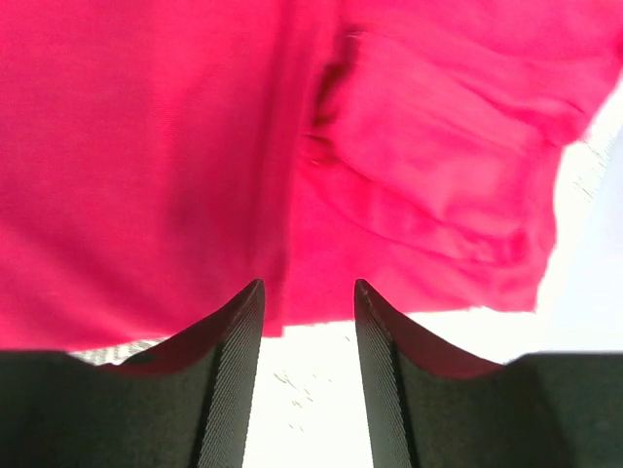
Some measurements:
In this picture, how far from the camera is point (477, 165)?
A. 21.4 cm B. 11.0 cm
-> A
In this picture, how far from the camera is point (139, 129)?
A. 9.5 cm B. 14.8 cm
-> B
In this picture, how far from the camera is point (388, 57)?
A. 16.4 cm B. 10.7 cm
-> A
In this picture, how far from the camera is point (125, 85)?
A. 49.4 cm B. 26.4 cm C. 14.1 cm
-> C
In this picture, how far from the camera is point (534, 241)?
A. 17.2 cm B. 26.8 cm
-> B
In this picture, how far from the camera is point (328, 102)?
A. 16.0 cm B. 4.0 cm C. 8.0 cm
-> A
